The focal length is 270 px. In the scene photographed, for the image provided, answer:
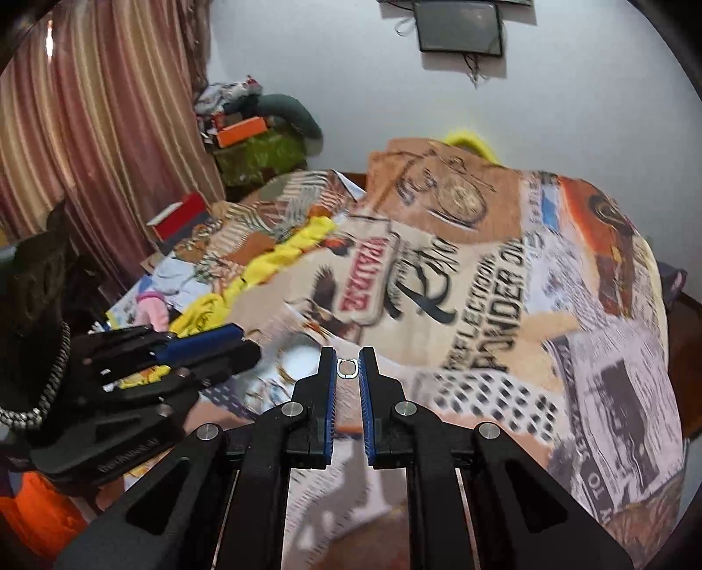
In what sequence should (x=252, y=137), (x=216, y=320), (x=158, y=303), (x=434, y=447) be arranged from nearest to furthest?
1. (x=434, y=447)
2. (x=216, y=320)
3. (x=158, y=303)
4. (x=252, y=137)

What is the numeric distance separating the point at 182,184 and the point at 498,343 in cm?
187.9

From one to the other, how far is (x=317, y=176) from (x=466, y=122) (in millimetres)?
805

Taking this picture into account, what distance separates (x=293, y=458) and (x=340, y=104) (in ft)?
5.53

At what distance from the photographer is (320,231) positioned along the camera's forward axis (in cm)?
59.3

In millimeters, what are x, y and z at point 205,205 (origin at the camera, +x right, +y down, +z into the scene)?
(-627, -390, 1089)

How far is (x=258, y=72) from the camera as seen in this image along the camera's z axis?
1.35m

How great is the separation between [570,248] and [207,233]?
1.03 m

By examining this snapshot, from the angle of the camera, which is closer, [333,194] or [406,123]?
[333,194]

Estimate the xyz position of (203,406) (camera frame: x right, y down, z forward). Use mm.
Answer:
(-157, 132, 258)

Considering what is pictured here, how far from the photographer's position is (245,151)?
1.33 meters

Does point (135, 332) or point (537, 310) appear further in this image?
point (537, 310)

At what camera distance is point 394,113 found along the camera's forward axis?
47.78 inches

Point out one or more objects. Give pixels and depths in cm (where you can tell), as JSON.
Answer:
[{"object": "curtain", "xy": [88, 131]}, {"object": "red box", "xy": [180, 215], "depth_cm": 100.8}, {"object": "blanket", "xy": [482, 307], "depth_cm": 29.3}, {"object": "small silver ring", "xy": [347, 367]}]

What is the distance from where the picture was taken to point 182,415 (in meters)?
0.09

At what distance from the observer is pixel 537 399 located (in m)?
0.18

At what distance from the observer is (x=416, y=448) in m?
0.06

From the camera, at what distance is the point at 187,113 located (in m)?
1.26
